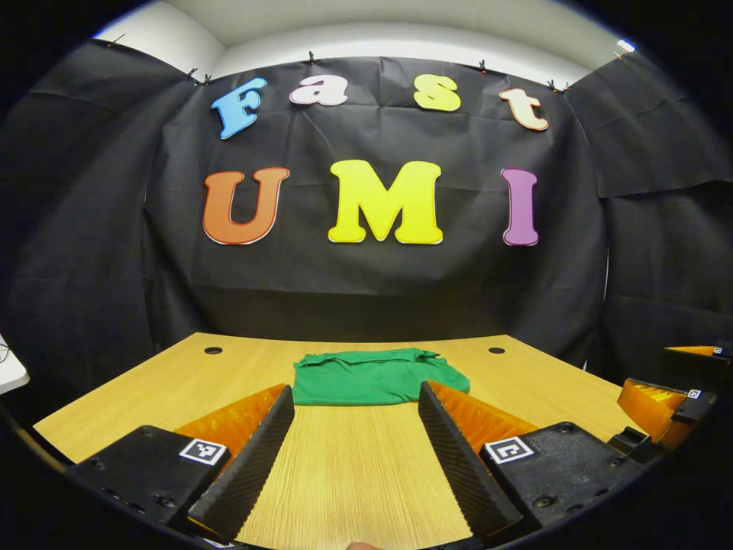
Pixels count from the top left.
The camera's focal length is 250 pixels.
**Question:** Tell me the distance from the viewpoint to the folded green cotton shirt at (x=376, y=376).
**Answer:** 501 mm

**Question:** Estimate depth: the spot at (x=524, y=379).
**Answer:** 441 mm

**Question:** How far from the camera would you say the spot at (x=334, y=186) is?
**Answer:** 678 mm

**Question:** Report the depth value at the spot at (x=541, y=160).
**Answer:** 668 mm

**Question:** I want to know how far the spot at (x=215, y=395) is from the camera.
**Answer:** 348 mm

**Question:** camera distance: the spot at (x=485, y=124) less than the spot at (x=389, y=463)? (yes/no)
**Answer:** no

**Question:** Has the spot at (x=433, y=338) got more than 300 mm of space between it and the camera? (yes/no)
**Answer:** yes

